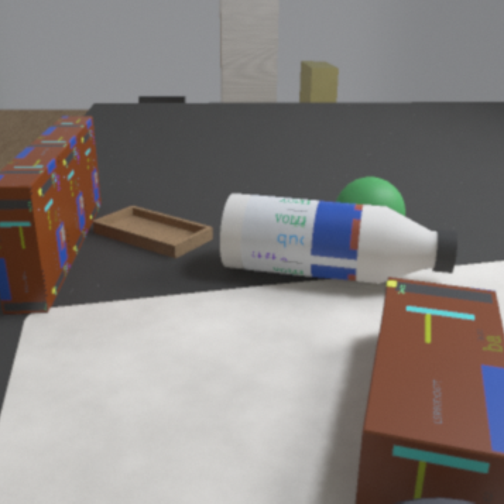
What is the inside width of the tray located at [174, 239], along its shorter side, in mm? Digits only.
40
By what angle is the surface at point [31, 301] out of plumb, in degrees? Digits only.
0
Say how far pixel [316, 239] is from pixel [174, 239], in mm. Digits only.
139
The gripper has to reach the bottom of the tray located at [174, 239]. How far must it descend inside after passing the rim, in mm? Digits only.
8
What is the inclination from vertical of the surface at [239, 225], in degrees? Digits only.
32
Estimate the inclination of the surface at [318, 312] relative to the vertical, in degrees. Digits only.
90
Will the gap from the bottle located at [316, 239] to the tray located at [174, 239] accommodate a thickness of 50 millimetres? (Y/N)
N
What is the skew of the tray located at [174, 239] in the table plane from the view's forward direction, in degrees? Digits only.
56
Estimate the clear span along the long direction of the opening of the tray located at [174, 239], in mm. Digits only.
85
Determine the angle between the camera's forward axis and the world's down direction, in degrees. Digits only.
66
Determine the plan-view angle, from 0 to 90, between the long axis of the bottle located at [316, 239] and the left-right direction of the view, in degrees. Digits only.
14
